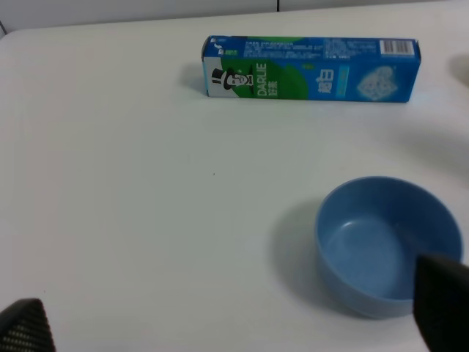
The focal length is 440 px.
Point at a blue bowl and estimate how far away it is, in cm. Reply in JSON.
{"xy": [388, 246], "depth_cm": 39.8}
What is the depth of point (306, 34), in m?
0.610
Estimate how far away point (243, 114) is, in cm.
51.9
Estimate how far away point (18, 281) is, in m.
0.399
